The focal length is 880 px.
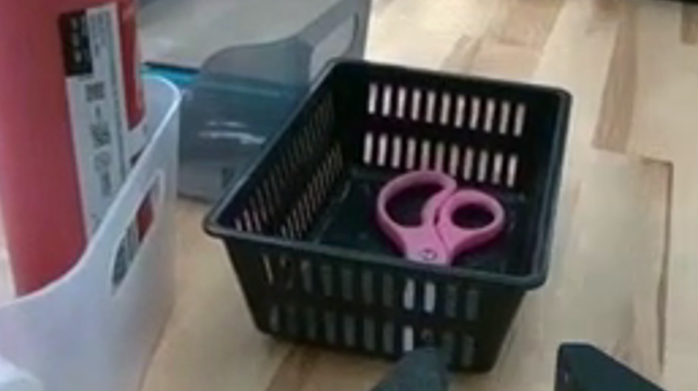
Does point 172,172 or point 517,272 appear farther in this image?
point 517,272

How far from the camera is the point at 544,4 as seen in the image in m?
0.664

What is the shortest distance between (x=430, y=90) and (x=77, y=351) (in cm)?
21.5

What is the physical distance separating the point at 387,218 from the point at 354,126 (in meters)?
0.057

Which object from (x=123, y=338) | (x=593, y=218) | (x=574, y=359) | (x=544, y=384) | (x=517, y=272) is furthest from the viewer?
(x=593, y=218)

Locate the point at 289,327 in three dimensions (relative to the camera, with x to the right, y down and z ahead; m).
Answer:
(-0.021, 0.048, 0.318)

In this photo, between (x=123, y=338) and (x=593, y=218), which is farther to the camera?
(x=593, y=218)

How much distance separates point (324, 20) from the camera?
0.393 m

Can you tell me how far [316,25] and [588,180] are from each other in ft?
0.515

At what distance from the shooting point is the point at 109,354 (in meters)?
0.263

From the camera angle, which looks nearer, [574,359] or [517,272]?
[574,359]

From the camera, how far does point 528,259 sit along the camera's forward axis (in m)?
0.356

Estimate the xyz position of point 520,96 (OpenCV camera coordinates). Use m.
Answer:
(0.076, -0.044, 0.387)

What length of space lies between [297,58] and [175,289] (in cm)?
10.9

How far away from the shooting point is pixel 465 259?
1.207 ft

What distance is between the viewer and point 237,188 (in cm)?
32.0

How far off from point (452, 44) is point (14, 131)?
36.4 centimetres

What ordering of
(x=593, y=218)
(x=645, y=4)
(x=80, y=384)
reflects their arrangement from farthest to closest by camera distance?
1. (x=645, y=4)
2. (x=593, y=218)
3. (x=80, y=384)

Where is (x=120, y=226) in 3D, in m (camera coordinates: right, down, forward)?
(-0.065, 0.009, 0.259)

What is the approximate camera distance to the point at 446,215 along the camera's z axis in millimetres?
383

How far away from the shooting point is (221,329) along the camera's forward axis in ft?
1.089

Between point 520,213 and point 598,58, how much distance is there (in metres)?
0.221

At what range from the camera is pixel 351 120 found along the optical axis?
419mm
